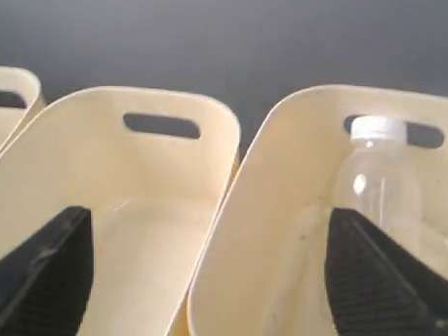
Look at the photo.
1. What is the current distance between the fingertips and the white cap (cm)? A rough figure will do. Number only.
28
